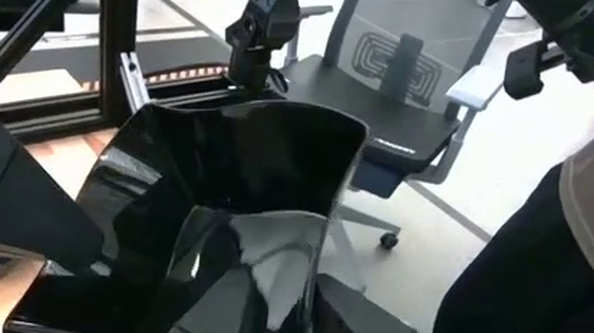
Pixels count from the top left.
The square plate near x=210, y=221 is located 6.0 centimetres from the end effector's fingertips.
